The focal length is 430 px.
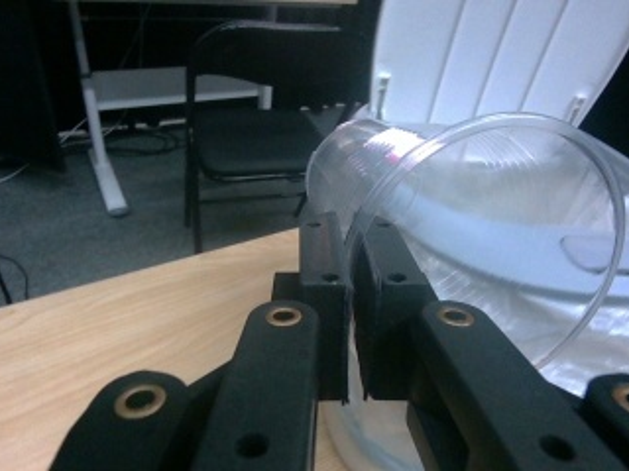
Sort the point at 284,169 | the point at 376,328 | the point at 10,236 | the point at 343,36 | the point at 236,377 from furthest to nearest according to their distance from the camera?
the point at 10,236 > the point at 284,169 > the point at 343,36 > the point at 376,328 > the point at 236,377

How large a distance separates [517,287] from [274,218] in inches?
56.63

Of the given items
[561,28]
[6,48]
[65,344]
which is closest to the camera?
[561,28]

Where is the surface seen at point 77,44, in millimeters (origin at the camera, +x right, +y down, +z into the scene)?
(-798, -645, 1409)

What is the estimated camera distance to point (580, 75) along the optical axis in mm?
293

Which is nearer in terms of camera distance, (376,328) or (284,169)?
(376,328)

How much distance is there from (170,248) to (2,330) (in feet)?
3.34

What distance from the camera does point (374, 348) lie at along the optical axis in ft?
0.27

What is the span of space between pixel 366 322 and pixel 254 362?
0.03m

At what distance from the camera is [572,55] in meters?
0.28

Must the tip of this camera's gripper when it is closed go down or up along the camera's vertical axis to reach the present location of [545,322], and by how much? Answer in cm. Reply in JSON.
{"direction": "down", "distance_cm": 3.0}

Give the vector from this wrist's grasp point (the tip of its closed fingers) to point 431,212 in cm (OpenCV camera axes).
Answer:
(4.6, -1.8, 8.2)

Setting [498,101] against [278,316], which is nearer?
[278,316]

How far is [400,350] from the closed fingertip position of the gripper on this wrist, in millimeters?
36

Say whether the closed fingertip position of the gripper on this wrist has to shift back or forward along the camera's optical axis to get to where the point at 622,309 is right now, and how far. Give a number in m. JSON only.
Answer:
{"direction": "forward", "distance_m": 0.066}

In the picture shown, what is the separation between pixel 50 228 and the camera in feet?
4.62

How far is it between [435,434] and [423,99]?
260mm

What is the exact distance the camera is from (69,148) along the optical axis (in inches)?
69.90

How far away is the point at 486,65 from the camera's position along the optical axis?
11.13 inches

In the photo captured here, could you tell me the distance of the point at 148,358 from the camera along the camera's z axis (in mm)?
400

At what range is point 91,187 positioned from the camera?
5.299ft

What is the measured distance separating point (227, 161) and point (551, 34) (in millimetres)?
867

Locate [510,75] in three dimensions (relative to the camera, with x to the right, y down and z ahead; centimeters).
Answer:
(13.1, -10.8, 28.8)

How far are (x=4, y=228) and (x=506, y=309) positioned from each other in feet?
5.34

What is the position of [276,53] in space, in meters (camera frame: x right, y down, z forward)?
(-0.080, -0.376, 0.880)

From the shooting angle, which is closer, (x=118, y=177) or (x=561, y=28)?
(x=561, y=28)

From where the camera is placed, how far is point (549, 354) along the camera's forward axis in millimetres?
194
